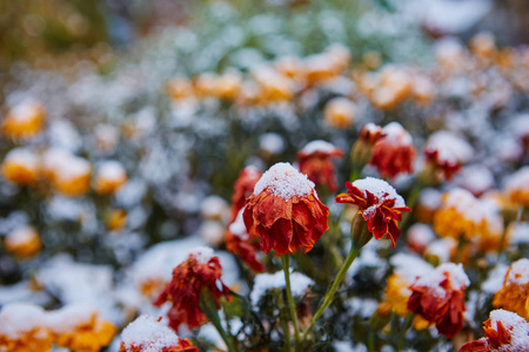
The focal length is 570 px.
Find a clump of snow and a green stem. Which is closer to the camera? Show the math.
Clump of snow: at (279, 283), depth: about 30.9 cm
Green stem: at (332, 290), depth: about 27.6 cm
Depths: 27.6 < 30.9
Closer to the camera: green stem
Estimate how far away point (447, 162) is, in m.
0.38
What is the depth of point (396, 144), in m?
0.35
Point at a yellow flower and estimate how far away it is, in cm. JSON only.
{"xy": [468, 218], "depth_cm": 36.2}
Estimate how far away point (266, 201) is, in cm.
25.5
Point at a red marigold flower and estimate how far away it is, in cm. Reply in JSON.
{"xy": [286, 211], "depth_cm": 25.2}
